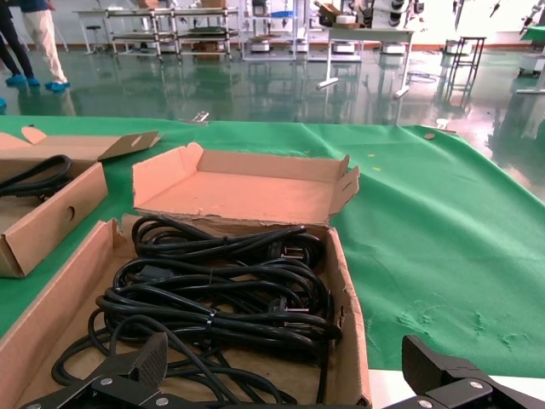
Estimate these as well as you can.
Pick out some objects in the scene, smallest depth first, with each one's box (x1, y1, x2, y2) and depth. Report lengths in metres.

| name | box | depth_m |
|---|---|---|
| white table | [370, 370, 545, 409] | 0.242 |
| black power cable | [52, 216, 341, 407] | 0.307 |
| brown cardboard box | [0, 127, 158, 278] | 0.340 |
| black power cable | [0, 155, 72, 200] | 0.429 |
| brown cardboard box | [0, 143, 370, 409] | 0.456 |
| white table | [318, 28, 415, 98] | 2.859 |
| black stool | [452, 37, 486, 79] | 4.060 |
| metal cart | [174, 7, 239, 60] | 4.579 |
| brown cardboard box | [192, 42, 221, 60] | 4.857 |
| white table | [73, 9, 111, 55] | 5.115 |

